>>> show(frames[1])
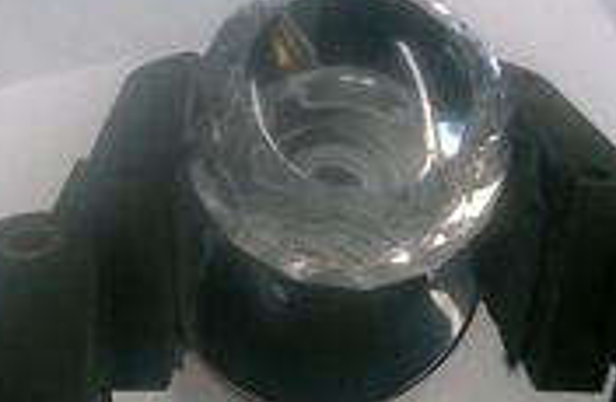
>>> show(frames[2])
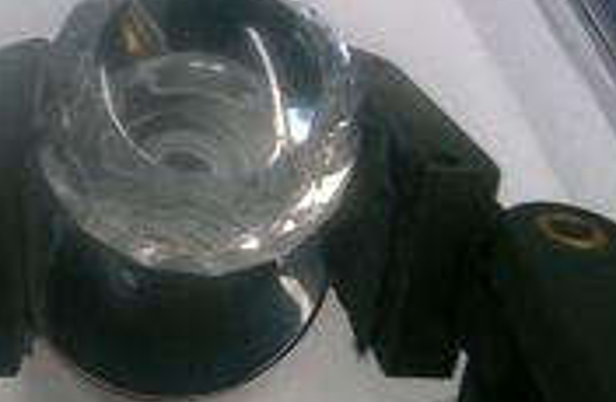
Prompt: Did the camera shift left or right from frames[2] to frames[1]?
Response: left

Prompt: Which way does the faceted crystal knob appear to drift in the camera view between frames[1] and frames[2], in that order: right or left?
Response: left

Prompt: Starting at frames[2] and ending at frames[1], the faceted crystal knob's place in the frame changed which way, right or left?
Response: right

